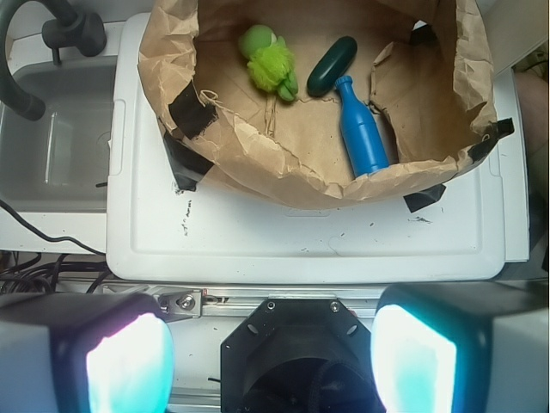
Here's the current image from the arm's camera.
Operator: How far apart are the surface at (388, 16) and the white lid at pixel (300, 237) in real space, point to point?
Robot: 245mm
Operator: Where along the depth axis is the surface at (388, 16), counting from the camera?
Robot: 275mm
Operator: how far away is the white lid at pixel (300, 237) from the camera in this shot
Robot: 299mm
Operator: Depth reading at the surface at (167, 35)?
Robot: 202mm
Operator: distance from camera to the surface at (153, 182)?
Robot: 307mm
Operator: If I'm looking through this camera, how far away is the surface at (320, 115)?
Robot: 296mm
